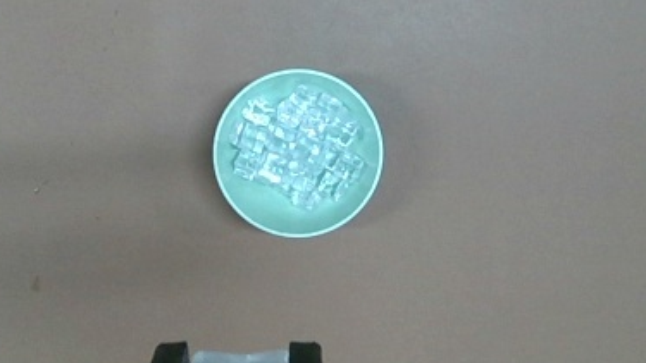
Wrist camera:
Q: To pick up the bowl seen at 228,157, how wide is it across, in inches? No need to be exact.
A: 5in
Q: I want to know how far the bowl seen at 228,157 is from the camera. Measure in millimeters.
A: 538mm
